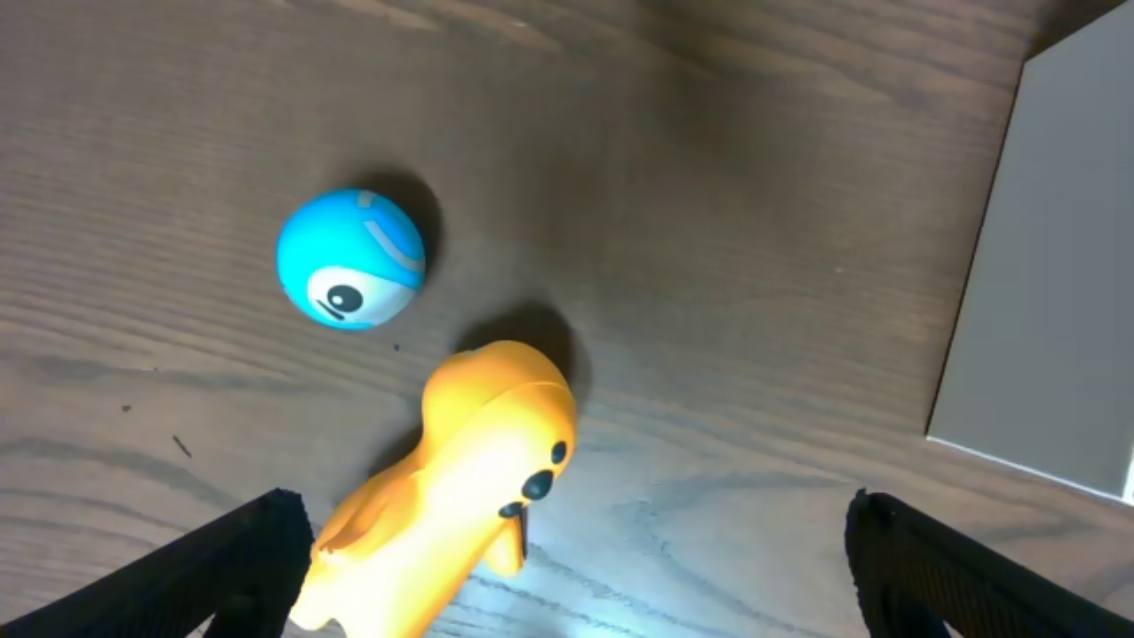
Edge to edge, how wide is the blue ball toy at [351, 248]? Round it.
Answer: 5 cm.
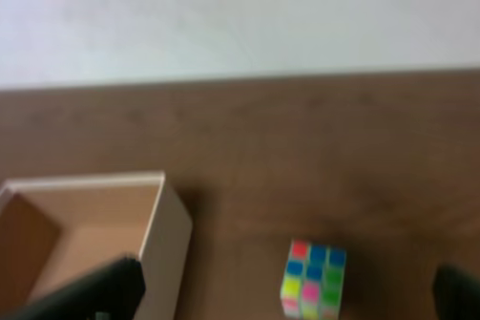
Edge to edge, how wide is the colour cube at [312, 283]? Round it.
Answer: 5 cm.
